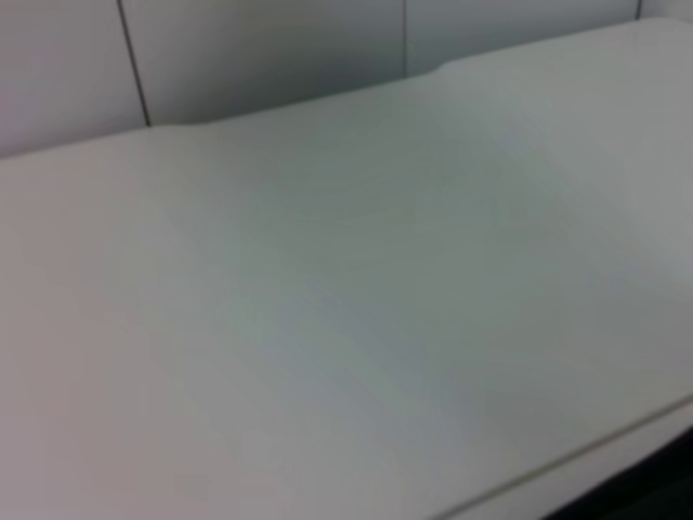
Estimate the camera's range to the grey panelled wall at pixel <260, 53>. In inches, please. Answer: Roughly 30.8 in.
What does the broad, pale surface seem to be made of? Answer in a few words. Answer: Possibly smooth plastic or laminate
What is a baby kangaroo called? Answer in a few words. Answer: A joey
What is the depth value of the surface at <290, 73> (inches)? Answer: Roughly 31.9 in.
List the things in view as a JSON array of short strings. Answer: ["broad pale surface", "grey panels with dark seams", "dark area in the bottom right corner"]
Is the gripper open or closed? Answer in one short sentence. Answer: I can't tell, because no gripper fingers can be clearly seen in the photo.
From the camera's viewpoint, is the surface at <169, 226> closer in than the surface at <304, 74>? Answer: Yes.
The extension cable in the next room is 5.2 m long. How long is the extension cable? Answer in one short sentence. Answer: The extension cable is 5.2 m long.
